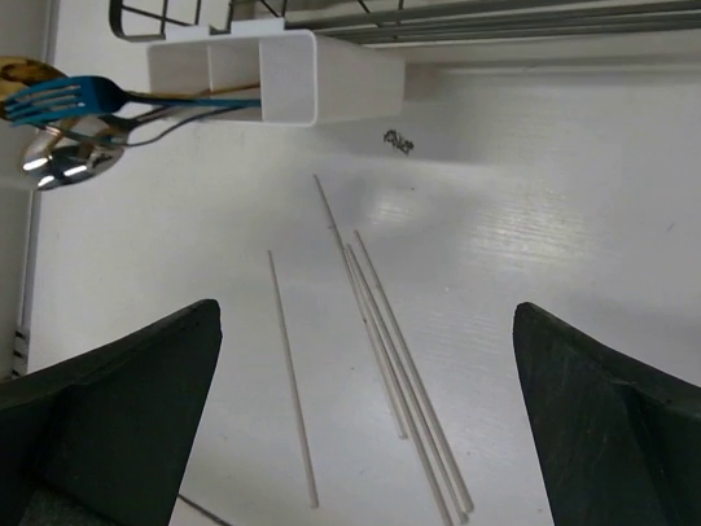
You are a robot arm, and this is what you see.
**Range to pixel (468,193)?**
37.3 cm

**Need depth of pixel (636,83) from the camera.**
30.7 cm

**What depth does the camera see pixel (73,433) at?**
8.4 cm

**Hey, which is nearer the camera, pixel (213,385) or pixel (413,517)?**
pixel (413,517)

